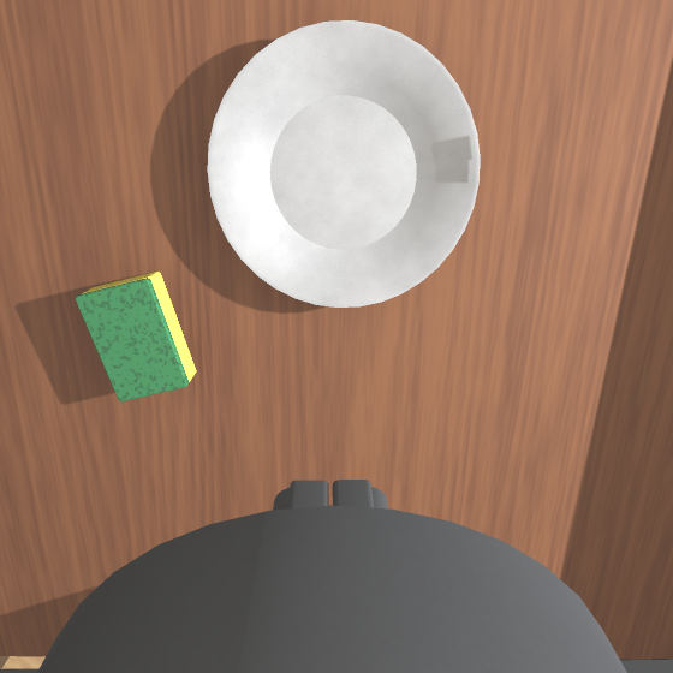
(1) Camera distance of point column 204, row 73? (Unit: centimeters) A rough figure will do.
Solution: Its depth is about 33 cm.
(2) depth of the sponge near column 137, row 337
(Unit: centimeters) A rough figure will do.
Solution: I'd say 36 cm.
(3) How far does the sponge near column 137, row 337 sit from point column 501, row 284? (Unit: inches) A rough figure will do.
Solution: They're about 11 in apart.
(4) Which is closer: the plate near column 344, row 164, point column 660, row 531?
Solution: Going with the plate near column 344, row 164.
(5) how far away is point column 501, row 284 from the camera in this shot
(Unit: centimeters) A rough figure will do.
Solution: Estimated at 38 cm.
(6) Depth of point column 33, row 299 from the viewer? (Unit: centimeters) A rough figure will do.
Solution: The depth is 38 cm.
